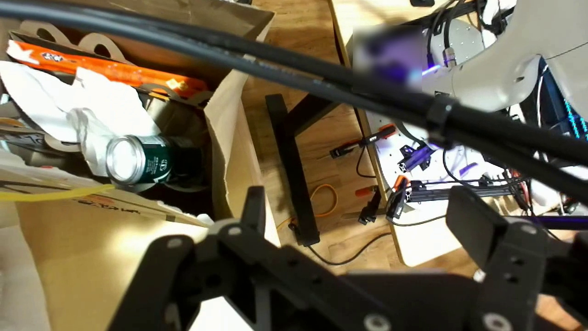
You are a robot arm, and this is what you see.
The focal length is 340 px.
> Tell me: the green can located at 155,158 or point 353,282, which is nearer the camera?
Point 353,282.
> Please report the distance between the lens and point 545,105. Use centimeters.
Approximately 86.2 centimeters.
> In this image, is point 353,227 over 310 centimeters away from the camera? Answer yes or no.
No.
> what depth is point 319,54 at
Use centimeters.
Approximately 168.3 centimeters.
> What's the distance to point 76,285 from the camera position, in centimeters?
Approximately 53.3 centimeters.
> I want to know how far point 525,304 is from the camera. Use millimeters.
Approximately 74 millimeters.
